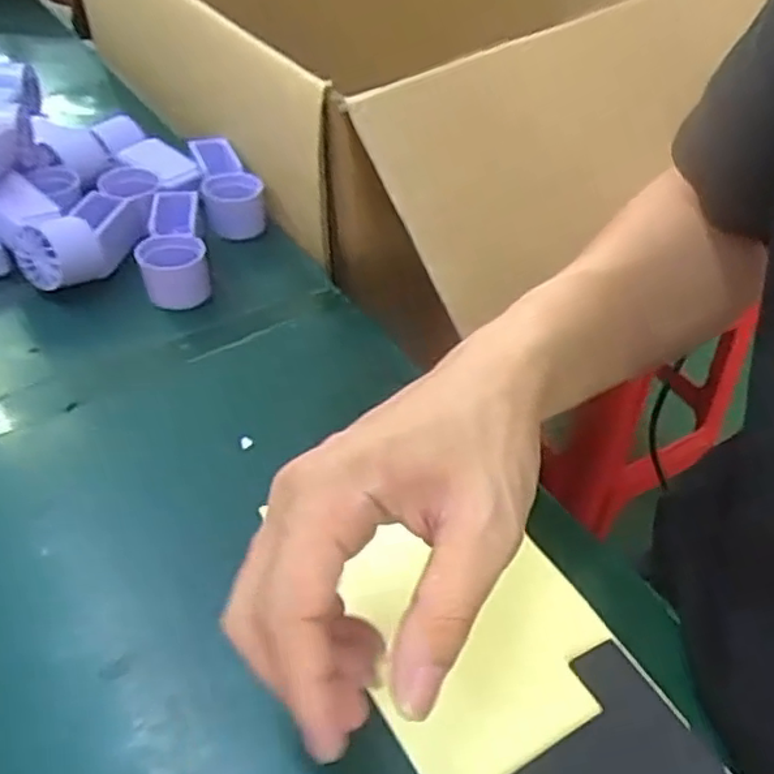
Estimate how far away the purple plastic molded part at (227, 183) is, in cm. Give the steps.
Edge pixels: (218, 137), (244, 242)
Real span ~ 7.8 cm
Span in pixels = sqrt((244 - 218)**2 + (242 - 137)**2) = 108 px
Focal length ~ 740 px
Distance from the camera = focal length * real span / span in pixels = 740 * 7.8 / 108 = 53.4 cm
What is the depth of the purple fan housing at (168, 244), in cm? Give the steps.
Edge pixels: (162, 191), (179, 311)
Real span ~ 8.0 cm
Span in pixels = sqrt((179 - 162)**2 + (311 - 191)**2) = 121 px
Distance from the camera = focal length * real span / span in pixels = 740 * 8.0 / 121 = 48.9 cm
